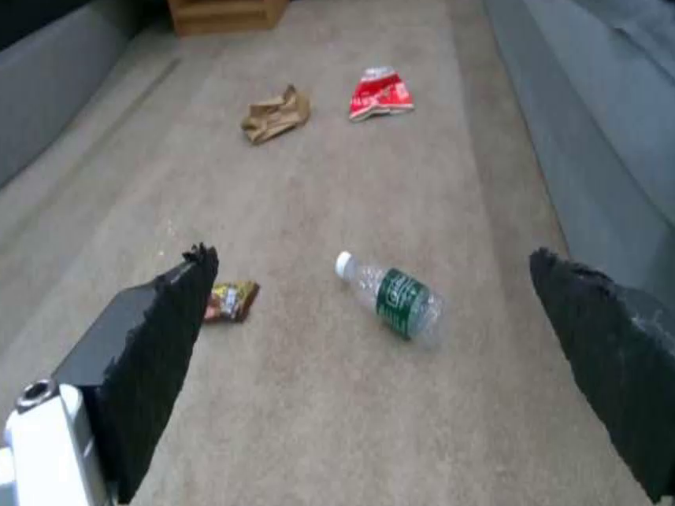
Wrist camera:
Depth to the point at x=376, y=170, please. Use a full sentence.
The point at x=376, y=170 sits 831 mm from the camera.
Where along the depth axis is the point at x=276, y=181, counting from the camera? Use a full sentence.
From the viewpoint of this photo, the point at x=276, y=181 is 843 mm away.
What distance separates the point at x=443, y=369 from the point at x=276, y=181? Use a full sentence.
The straight-line distance between the point at x=443, y=369 and the point at x=276, y=181 is 488 mm.
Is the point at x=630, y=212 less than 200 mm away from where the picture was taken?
nope
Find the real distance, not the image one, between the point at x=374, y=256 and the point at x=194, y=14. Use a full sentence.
The point at x=194, y=14 lies at a distance from the point at x=374, y=256 of about 1269 mm.
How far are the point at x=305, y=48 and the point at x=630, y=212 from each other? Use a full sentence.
The point at x=305, y=48 and the point at x=630, y=212 are 1118 mm apart.
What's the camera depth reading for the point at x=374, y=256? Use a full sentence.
The point at x=374, y=256 appears at a camera distance of 669 mm.
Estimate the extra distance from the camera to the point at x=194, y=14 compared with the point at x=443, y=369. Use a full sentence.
Behind the point at x=443, y=369, at a greater camera distance, sits the point at x=194, y=14, by 995 mm.
